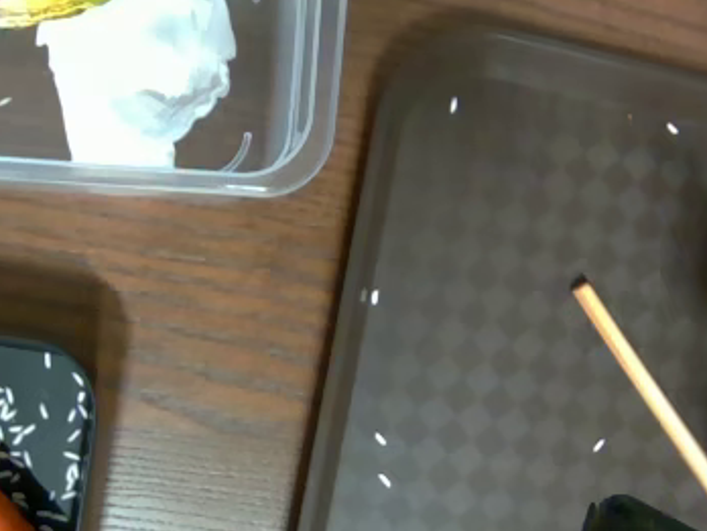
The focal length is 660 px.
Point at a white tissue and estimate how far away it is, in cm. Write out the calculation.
Location: (141, 53)
Endpoints: (49, 49), (234, 49)
Apparent span = 234 - 49 = 185 px
Real span ≈ 7.0 cm
Depth = focal length * real span / apparent span = 660 * 7.0 / 185 = 25.0 cm
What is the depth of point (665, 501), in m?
0.29
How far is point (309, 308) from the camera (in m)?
0.28
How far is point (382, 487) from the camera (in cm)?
28.3
